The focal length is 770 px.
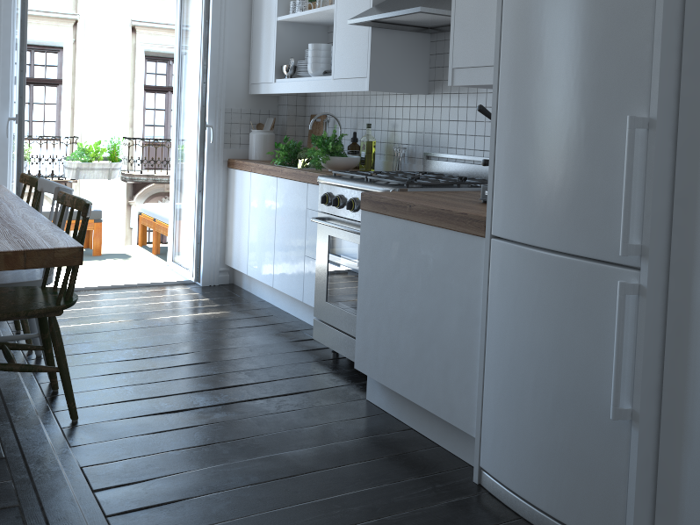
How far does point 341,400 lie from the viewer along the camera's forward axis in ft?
11.0

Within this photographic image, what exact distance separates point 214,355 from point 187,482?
1.33 m

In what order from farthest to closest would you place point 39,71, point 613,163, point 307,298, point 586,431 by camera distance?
1. point 39,71
2. point 307,298
3. point 586,431
4. point 613,163

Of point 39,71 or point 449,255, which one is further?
point 39,71

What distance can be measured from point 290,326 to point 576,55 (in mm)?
2706

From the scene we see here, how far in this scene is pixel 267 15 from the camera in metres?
4.95

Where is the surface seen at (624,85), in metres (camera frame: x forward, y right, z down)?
(2.00, 0.72, -0.46)

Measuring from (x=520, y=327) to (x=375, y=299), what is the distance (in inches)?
33.6

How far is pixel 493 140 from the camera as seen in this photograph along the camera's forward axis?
8.08ft

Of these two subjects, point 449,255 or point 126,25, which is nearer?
point 449,255

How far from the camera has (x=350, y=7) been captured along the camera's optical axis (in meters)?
4.05

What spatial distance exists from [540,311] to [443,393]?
0.62 m

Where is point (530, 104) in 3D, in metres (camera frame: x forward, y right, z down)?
(2.28, 0.54, -0.47)

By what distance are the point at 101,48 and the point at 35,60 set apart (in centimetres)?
105

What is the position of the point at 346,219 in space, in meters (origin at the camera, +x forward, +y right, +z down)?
(3.66, -0.02, -0.20)

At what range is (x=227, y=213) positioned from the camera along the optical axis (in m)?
5.36

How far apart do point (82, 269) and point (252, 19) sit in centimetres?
211

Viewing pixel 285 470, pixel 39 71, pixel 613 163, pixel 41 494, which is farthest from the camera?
pixel 39 71

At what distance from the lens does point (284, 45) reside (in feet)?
16.1

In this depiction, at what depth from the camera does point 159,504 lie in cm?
242

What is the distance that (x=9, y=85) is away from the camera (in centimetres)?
448

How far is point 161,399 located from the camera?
3.26 m

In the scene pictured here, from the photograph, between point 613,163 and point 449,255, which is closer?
point 613,163
